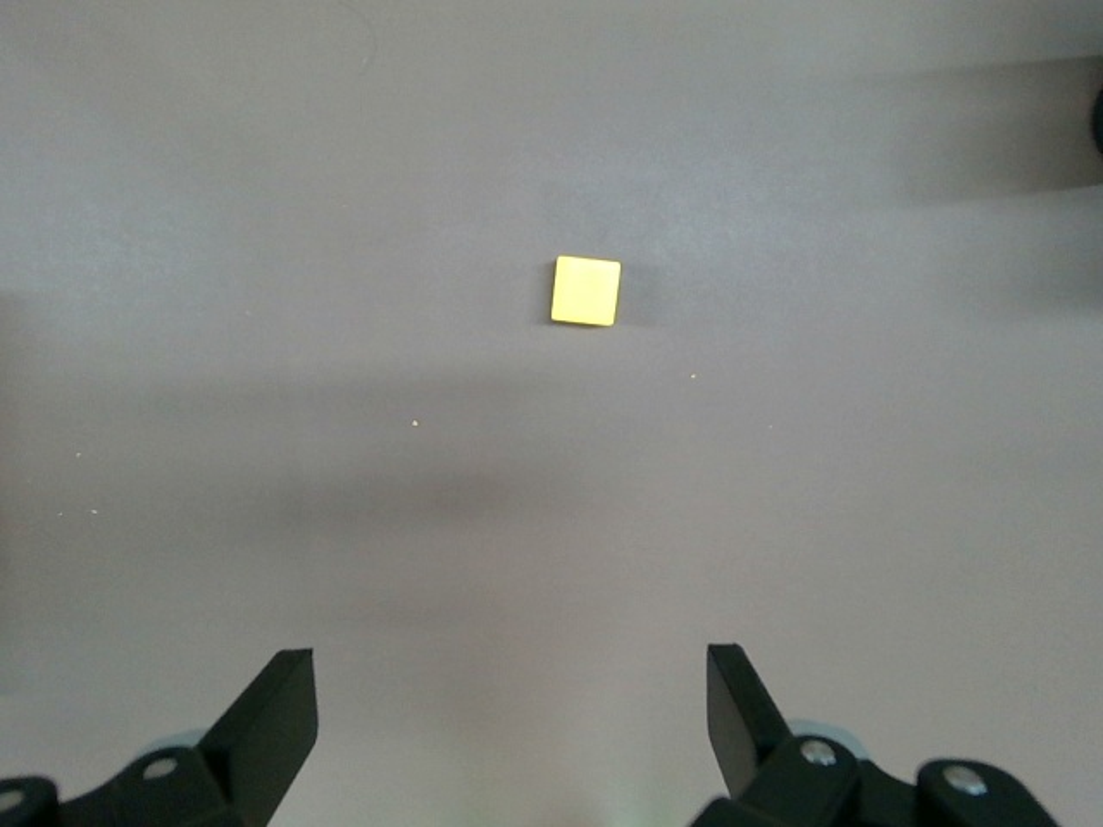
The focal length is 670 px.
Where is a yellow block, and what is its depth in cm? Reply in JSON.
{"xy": [588, 283], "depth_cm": 52.3}
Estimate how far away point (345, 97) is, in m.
0.543
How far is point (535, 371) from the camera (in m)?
0.581
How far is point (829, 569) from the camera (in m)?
0.605
